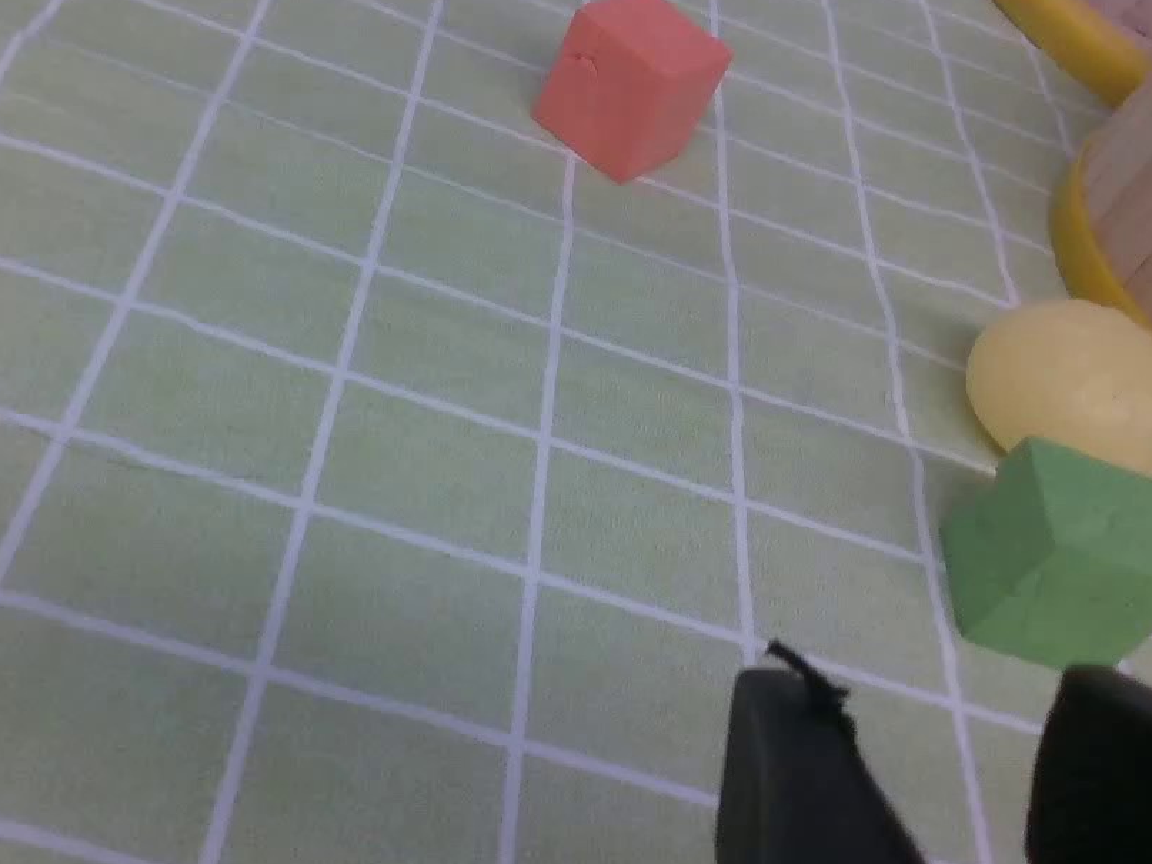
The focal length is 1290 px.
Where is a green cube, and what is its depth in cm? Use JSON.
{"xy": [1071, 577], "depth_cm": 27.2}
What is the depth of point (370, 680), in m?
0.23
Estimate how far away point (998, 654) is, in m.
0.29
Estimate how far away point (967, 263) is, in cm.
40.2
